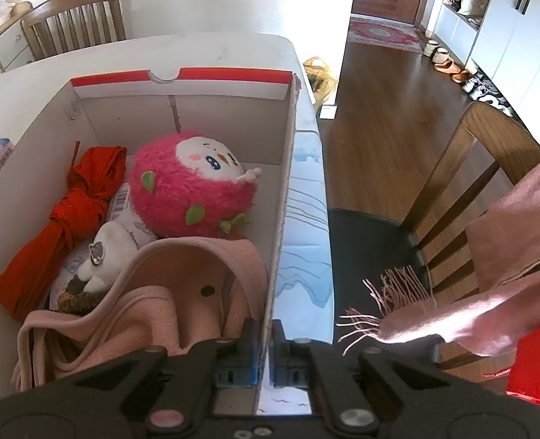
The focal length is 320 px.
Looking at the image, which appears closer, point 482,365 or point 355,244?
point 355,244

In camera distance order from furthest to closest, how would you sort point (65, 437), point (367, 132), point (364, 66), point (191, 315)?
point (364, 66) → point (367, 132) → point (191, 315) → point (65, 437)

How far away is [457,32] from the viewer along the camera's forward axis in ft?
6.345

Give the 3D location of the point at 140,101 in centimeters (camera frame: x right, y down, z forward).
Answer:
(-11.7, -11.0, 26.5)

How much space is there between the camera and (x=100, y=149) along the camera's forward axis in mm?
280

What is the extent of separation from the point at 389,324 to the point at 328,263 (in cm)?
34.4

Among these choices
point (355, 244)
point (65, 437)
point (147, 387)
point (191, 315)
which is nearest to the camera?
point (65, 437)

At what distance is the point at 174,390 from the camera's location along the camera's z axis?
0.062 metres

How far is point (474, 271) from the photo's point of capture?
0.473 m

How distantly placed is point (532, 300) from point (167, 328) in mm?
403

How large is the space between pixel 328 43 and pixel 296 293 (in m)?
1.254

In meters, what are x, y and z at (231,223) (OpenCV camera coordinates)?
(-0.028, 0.003, 0.231)

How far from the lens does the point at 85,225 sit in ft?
0.773

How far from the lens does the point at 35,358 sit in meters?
0.149

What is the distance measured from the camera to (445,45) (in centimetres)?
212.3

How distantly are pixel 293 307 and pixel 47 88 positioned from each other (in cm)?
54.6

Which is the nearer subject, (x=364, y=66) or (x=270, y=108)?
(x=270, y=108)

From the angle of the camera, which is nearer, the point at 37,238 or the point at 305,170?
the point at 37,238

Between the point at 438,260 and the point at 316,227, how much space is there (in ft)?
1.457

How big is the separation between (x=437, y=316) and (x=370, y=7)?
2.890 meters

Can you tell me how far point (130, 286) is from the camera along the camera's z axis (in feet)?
0.583

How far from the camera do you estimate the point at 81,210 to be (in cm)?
23.4

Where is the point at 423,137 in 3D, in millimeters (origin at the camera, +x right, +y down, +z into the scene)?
(793, -440, 1513)
